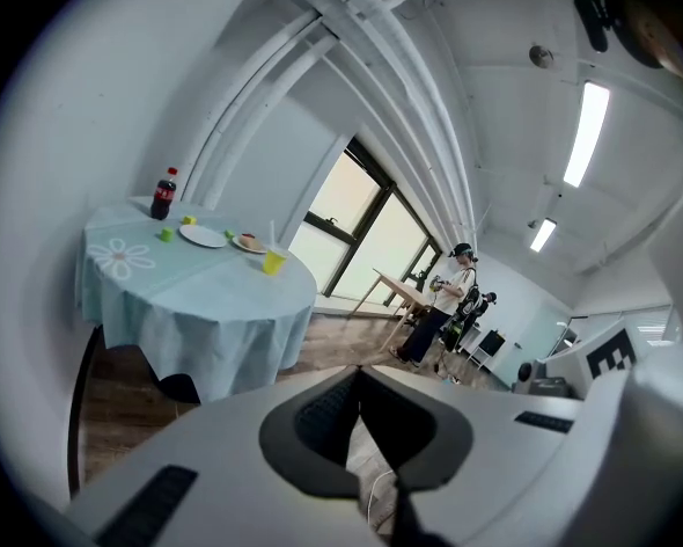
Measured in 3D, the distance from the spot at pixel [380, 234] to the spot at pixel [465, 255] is 1.14 m.
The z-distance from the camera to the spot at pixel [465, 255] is 1.68 m.
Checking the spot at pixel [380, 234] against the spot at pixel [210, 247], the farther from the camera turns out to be the spot at pixel [380, 234].
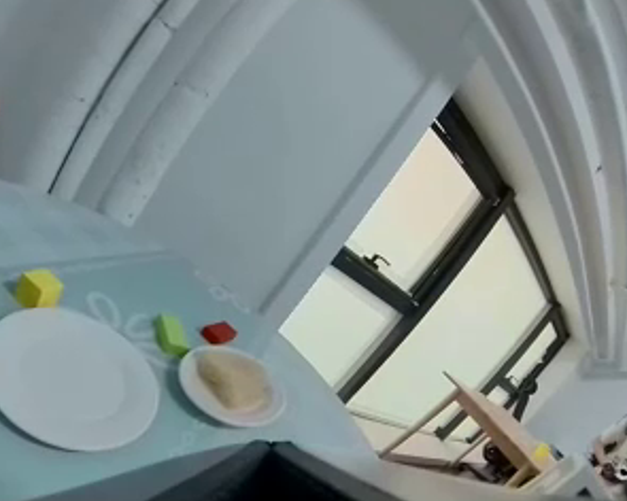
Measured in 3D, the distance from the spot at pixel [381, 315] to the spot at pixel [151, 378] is 1.61 m.
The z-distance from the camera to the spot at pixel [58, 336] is 0.22 m.
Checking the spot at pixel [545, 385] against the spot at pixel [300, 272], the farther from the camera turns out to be the spot at pixel [545, 385].
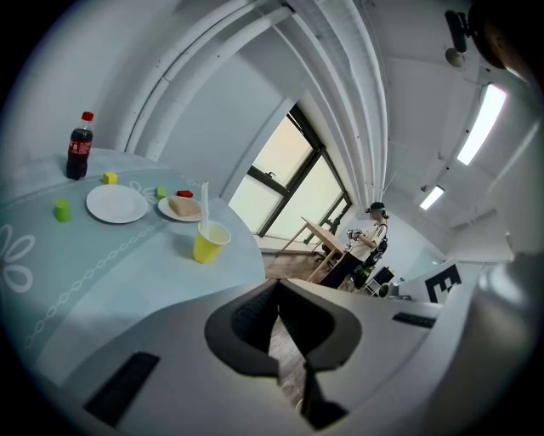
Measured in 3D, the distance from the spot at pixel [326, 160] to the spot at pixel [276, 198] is 1.05 m.
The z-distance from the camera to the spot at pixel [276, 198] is 1.83 m.
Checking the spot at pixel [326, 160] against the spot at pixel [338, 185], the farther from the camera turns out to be the spot at pixel [338, 185].
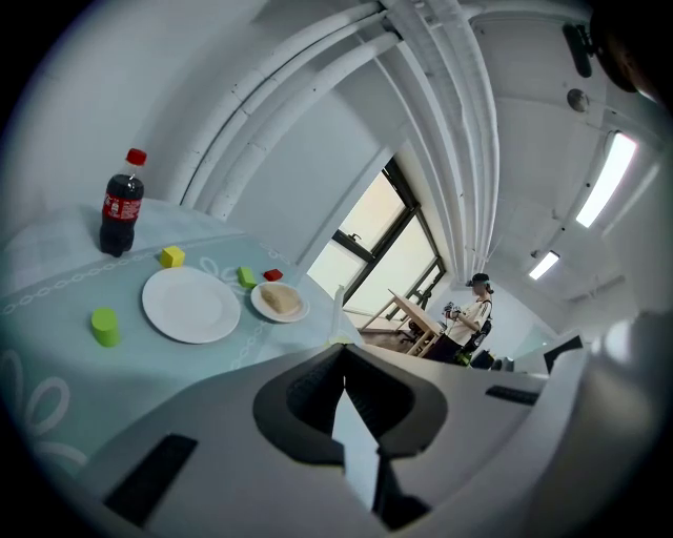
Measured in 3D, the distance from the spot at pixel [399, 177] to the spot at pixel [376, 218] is 0.47 m.
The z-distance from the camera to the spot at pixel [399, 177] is 1.37 m.
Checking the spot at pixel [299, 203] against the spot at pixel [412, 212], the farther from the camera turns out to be the spot at pixel [412, 212].
